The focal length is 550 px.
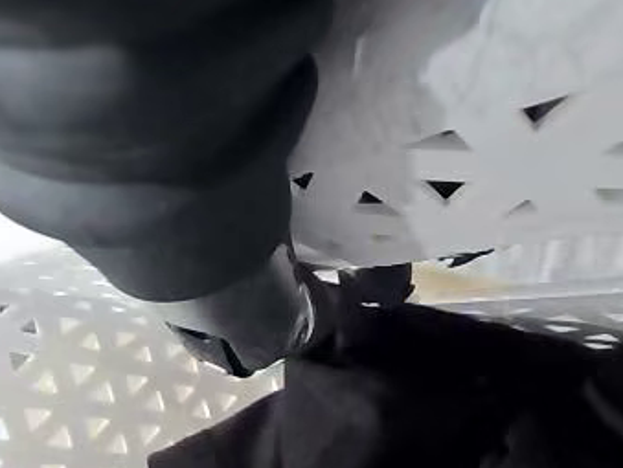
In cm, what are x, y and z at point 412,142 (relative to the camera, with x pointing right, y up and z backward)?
(1.2, 1.1, -6.6)

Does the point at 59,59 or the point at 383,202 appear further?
the point at 383,202

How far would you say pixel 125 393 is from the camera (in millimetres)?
193

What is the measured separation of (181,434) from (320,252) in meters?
0.134

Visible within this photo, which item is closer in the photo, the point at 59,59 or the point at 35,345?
the point at 59,59

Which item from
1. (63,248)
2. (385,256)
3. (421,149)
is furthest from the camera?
(63,248)

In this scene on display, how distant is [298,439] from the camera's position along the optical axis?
4.88 inches

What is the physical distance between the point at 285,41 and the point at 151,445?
0.177 m

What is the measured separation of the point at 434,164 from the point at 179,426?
164mm

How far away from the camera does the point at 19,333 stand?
0.178m

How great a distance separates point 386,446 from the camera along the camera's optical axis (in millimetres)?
105

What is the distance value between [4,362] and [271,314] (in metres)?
0.129

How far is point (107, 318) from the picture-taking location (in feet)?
0.611

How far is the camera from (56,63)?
1.84 inches

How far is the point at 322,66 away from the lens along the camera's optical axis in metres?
0.063

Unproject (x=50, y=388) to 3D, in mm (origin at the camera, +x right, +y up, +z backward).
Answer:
(-80, -48, -183)

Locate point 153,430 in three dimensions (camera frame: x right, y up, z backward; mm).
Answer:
(-53, -68, -197)

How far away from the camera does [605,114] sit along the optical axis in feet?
0.179

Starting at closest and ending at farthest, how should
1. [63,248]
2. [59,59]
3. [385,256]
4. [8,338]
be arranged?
[59,59]
[385,256]
[63,248]
[8,338]

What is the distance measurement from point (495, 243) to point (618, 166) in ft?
0.075

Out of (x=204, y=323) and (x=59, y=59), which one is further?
(x=204, y=323)

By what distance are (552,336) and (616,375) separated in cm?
1.5

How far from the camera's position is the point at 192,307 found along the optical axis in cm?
7.4
